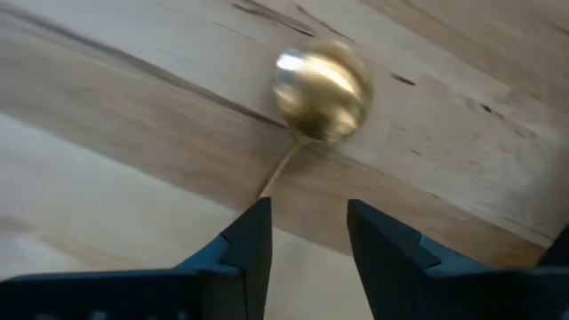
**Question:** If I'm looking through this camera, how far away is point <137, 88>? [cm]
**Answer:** 11.8 cm

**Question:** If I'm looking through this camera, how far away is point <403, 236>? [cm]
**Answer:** 7.3 cm

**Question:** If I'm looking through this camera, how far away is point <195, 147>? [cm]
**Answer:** 12.5 cm

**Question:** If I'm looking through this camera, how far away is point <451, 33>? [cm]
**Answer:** 11.1 cm

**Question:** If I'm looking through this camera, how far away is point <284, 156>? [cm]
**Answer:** 12.5 cm

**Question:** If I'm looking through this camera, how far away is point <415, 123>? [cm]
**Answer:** 12.1 cm

